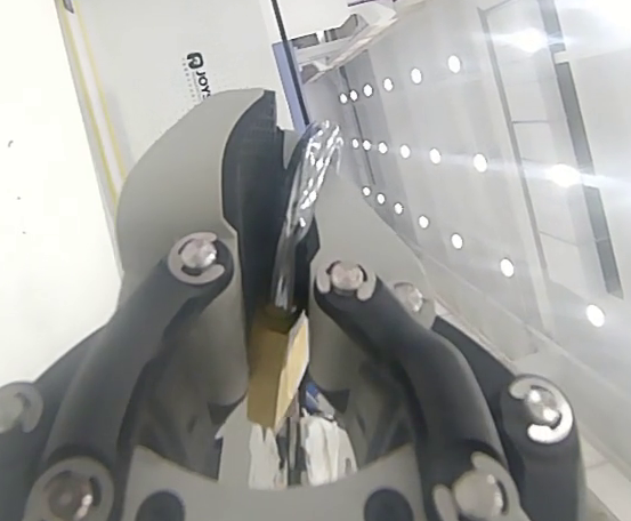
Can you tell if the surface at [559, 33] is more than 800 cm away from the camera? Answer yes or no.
No.
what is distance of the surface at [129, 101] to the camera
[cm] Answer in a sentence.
The surface at [129, 101] has a depth from the camera of 299.4 cm.
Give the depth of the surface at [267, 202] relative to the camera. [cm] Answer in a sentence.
The distance between the lens and the surface at [267, 202] is 11.9 cm.
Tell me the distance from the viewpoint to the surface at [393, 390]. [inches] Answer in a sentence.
Looking through the camera, the surface at [393, 390] is about 3.4 in away.
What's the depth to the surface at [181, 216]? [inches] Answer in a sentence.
The range from the camera to the surface at [181, 216] is 3.9 in.
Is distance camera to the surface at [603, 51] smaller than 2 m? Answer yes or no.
No.
